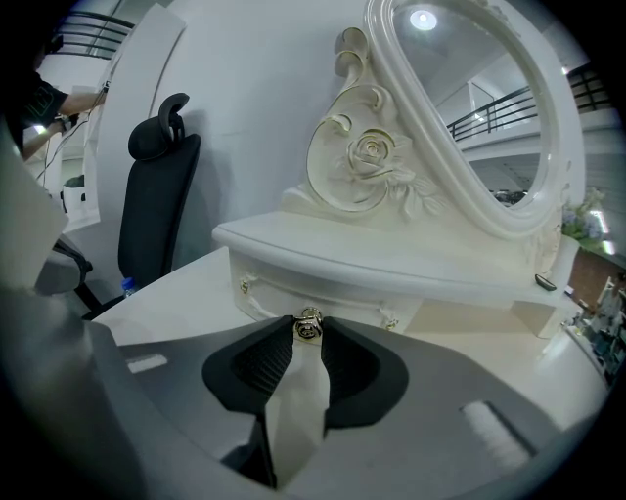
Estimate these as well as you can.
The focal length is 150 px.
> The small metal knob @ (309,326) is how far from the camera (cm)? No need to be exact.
10 cm.
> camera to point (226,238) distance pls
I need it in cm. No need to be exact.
10 cm.
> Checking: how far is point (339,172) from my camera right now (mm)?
183 mm.
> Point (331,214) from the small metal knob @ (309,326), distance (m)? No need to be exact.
0.15 m.
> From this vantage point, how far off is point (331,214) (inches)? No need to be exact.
8 in.
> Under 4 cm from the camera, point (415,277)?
No.
